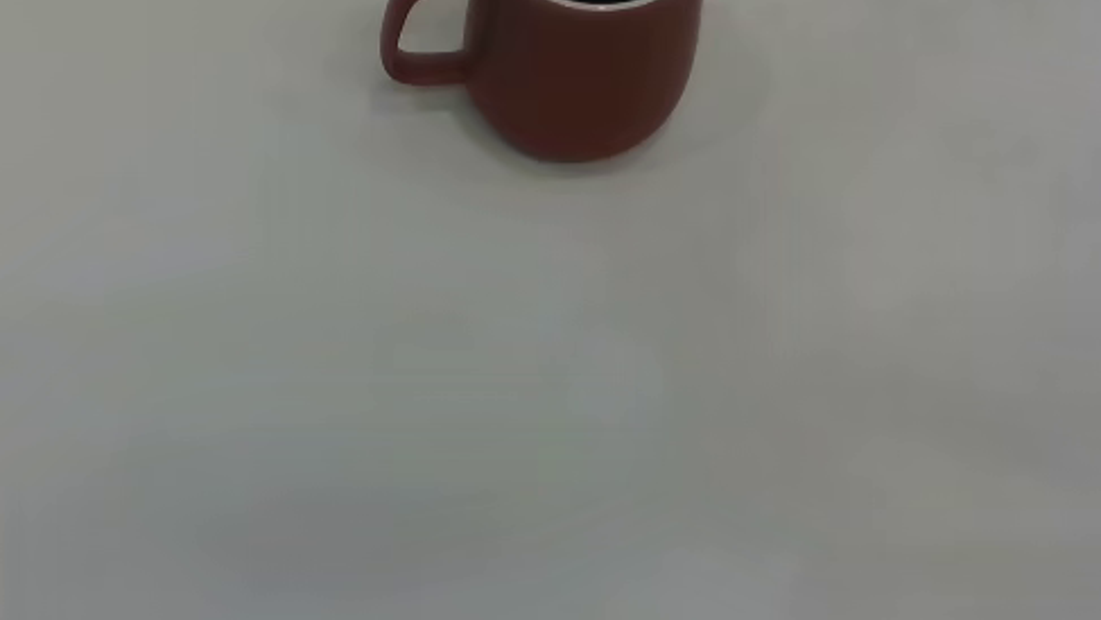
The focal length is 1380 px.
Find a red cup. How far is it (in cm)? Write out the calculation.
Pixel: (570, 78)
Edges: (383, 33), (697, 33)
Size in pixels = 697 − 383 = 314 px
Real size ≈ 12.1 cm
Distance from the camera = focal length × real size / size in pixels = 1380 × 12.1 / 314 = 53.2 cm
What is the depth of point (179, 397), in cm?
51.4
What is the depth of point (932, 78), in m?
0.575
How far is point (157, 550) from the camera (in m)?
0.487
